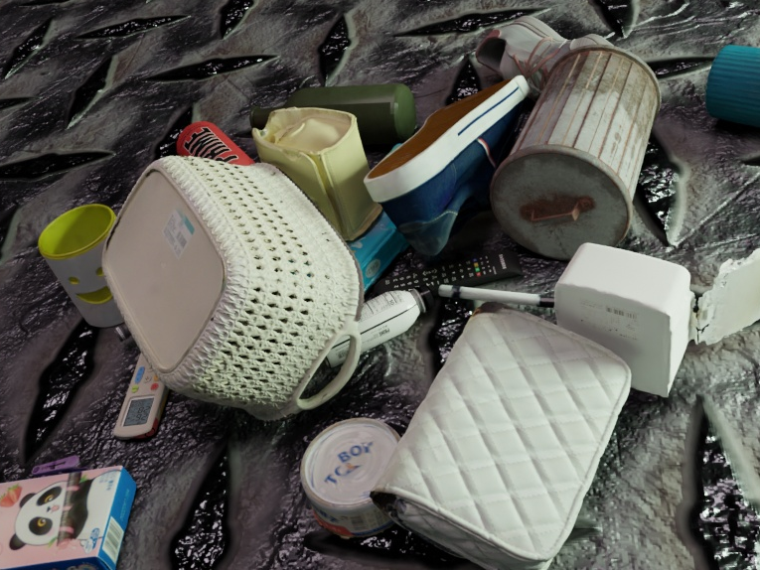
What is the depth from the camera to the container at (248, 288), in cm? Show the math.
Edge pixels: (262, 162), (262, 420)
Actual span across the line of sight ≈ 22.8 cm
Apparent span = 420 − 162 = 258 px
Focal length ≈ 910 px
Depth = focal length × actual span ÷ apparent span = 910 × 22.8 ÷ 258 = 80.4 cm
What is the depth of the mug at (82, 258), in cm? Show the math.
Edge pixels: (88, 204), (96, 327)
Actual span across the line of sight ≈ 13.0 cm
Apparent span = √((96 − 88)² + (327 − 204)²) = 123 px
Depth = focal length × actual span ÷ apparent span = 910 × 13.0 ÷ 123 = 96.2 cm
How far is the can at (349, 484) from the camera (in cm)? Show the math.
Edge pixels: (352, 418), (352, 538)
Actual span across the line of sight ≈ 9.4 cm
Apparent span = 538 − 418 = 120 px
Depth = focal length × actual span ÷ apparent span = 910 × 9.4 ÷ 120 = 71.3 cm
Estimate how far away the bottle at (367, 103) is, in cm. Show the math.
Edge pixels: (250, 121), (416, 113)
Actual span across the line of sight ≈ 20.3 cm
Apparent span = √((416 − 250)² + (121 − 113)²) = 166 px
Depth = focal length × actual span ÷ apparent span = 910 × 20.3 ÷ 166 = 111.3 cm
